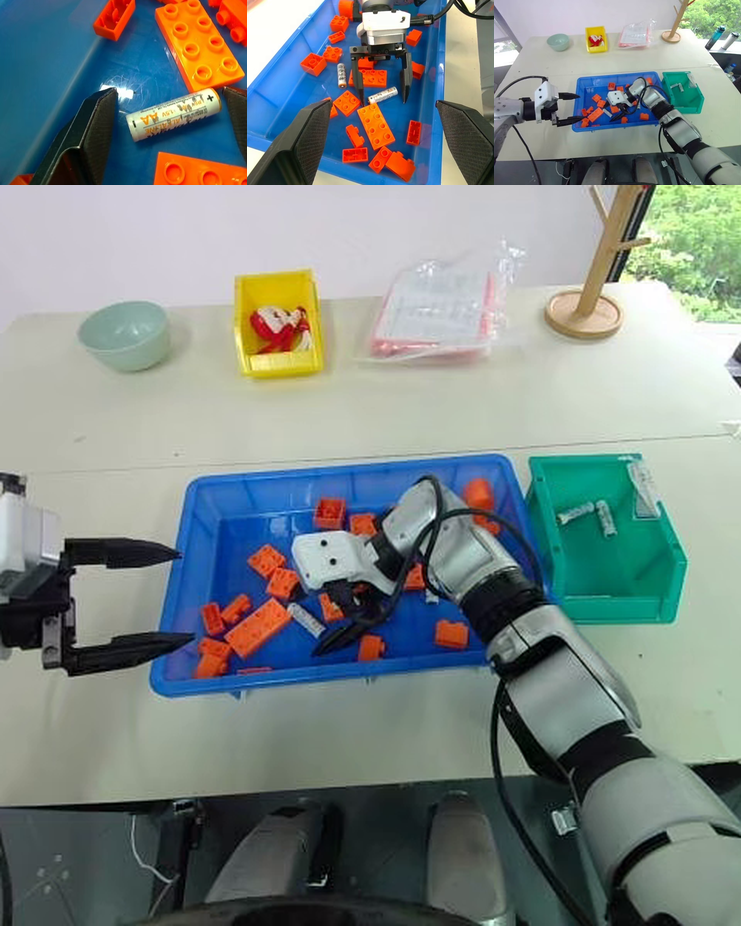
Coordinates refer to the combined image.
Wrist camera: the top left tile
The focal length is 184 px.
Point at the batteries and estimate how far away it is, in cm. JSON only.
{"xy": [174, 113], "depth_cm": 9.2}
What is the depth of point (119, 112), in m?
0.105
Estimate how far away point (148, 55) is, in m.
0.121
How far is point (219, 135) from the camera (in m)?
0.098
